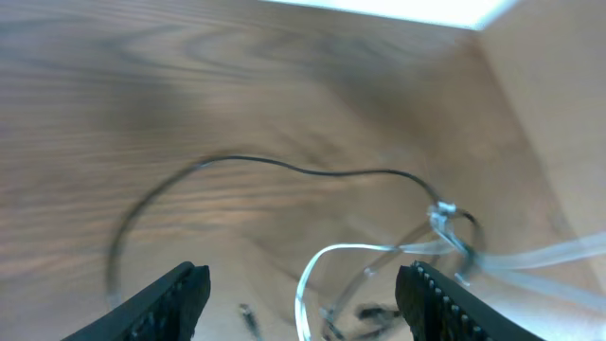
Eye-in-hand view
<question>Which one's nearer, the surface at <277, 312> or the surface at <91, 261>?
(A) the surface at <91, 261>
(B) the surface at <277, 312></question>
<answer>A</answer>
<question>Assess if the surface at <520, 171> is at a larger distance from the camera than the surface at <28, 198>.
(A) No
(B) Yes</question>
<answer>B</answer>
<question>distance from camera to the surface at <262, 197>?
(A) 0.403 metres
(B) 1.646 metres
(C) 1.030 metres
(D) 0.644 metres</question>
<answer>A</answer>
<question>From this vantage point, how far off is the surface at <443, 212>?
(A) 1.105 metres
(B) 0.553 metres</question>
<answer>B</answer>
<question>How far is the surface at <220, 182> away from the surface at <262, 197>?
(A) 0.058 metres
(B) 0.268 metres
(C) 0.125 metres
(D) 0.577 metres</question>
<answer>A</answer>
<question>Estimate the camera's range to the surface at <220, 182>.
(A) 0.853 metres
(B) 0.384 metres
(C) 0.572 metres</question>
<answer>B</answer>
